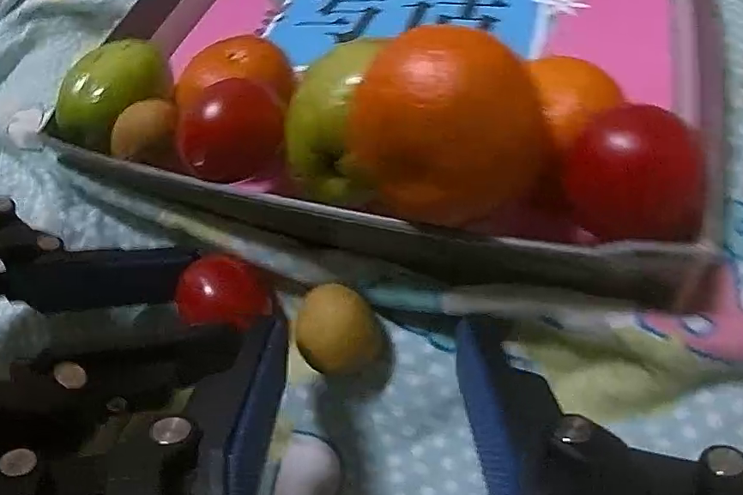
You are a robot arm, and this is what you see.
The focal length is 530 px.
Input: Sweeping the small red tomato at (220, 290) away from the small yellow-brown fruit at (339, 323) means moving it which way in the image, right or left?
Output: left
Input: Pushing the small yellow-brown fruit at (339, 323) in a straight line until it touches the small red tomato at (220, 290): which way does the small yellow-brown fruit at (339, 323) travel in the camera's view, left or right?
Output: left
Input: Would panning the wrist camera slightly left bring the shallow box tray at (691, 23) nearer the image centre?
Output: no
